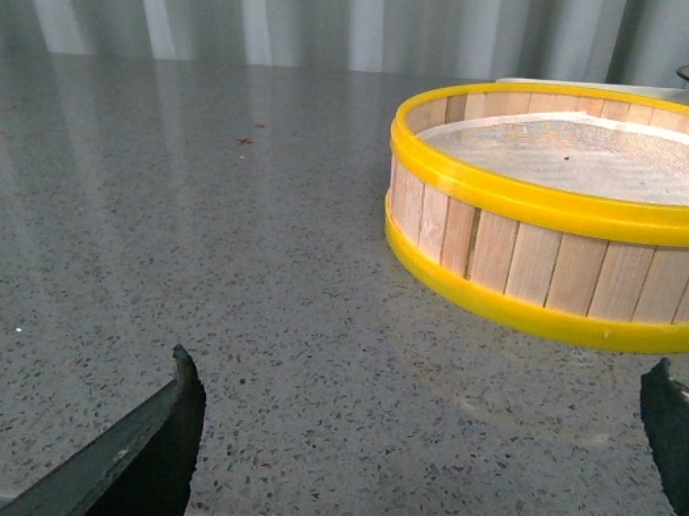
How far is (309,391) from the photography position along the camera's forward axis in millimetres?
195

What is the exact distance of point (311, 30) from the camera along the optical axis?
742 millimetres

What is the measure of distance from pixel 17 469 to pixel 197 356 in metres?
0.07

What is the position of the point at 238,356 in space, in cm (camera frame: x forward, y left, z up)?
(21.3, 4.3, -4.0)

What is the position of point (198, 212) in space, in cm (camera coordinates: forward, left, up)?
(33.1, 9.0, 2.8)

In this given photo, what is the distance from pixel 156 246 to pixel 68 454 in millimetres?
141

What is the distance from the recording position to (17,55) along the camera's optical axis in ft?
2.60

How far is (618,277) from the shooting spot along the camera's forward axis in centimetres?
20.2

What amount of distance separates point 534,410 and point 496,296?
0.183 ft

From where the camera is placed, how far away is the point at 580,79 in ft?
2.32

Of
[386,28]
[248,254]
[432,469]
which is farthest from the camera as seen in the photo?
[386,28]

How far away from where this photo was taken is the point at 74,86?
0.64m

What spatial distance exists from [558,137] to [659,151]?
68mm

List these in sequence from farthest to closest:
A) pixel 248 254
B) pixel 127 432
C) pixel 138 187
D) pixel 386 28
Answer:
1. pixel 386 28
2. pixel 138 187
3. pixel 248 254
4. pixel 127 432

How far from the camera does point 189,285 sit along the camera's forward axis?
0.26m

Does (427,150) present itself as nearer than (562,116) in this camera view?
Yes

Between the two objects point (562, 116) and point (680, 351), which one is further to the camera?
point (562, 116)

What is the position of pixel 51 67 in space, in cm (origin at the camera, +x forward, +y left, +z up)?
(72.7, 39.1, 25.4)

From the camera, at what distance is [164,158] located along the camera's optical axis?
416 millimetres

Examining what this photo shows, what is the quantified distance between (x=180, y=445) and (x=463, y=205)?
0.544 ft

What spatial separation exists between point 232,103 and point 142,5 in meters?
0.29

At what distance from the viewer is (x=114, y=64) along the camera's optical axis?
74.7cm

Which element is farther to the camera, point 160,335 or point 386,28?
point 386,28
